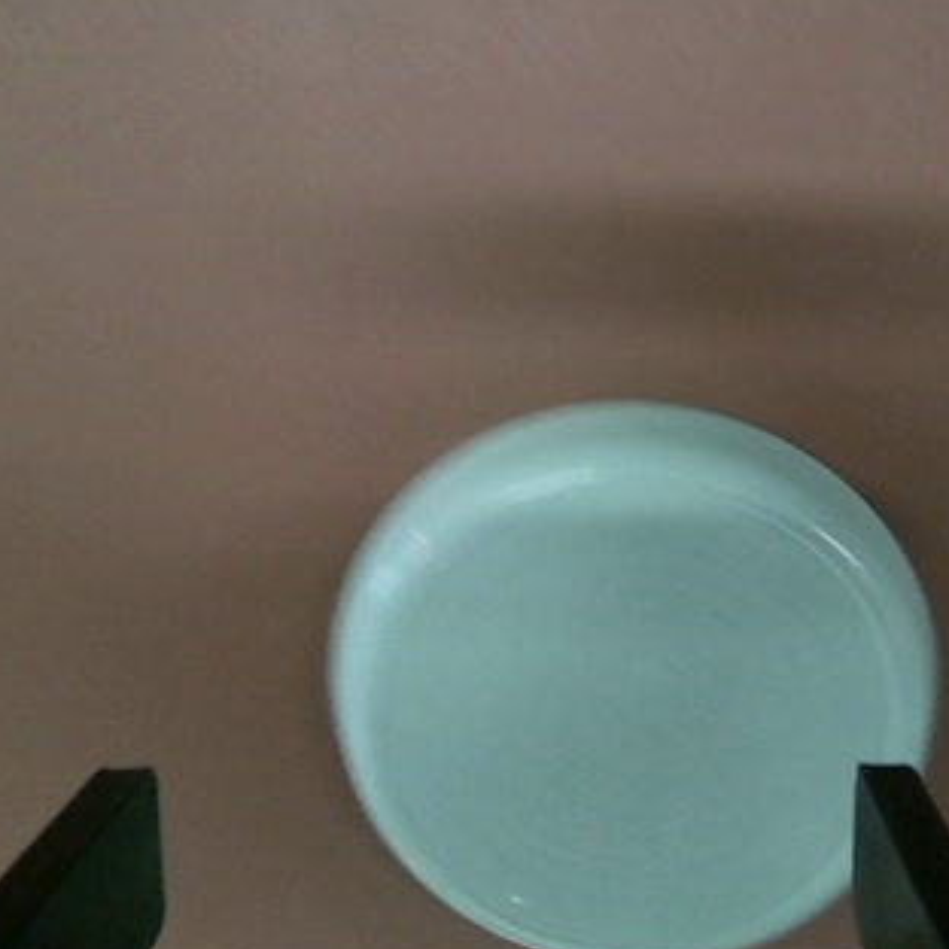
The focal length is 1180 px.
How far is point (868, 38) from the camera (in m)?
0.314
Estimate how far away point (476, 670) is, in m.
0.346
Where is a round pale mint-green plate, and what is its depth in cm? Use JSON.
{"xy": [628, 640], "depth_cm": 34.3}
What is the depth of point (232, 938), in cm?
39.3
